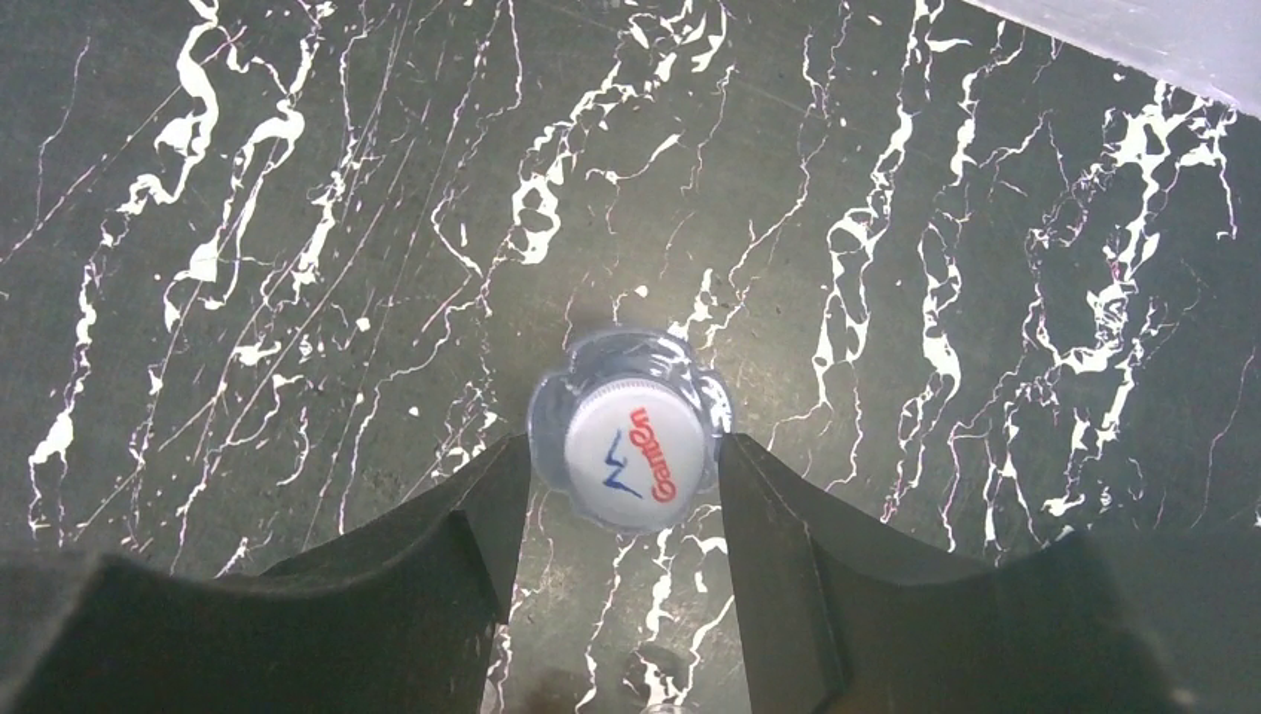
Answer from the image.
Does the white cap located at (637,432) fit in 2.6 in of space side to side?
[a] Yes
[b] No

a

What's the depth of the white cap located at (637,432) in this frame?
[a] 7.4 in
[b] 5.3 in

b

